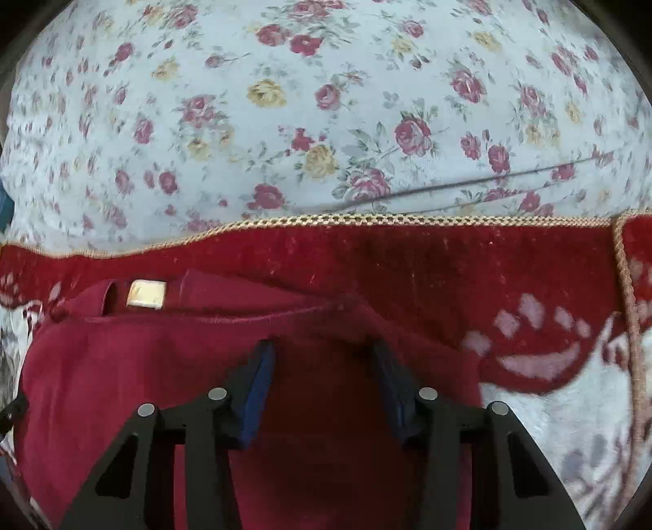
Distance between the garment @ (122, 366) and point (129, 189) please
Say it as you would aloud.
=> One hundred sixty-nine millimetres.
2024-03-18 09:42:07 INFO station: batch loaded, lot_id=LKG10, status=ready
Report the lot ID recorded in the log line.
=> The lot ID is LKG10.
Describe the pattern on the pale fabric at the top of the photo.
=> pink and yellow roses
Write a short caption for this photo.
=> Robot gripper reaching over folded fabric
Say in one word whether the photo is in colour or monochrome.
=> Colour
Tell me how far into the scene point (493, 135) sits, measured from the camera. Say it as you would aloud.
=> One hundred twenty-four millimetres.
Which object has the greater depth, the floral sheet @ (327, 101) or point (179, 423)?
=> The floral sheet @ (327, 101).
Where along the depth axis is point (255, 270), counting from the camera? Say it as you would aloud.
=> One hundred eighty millimetres.
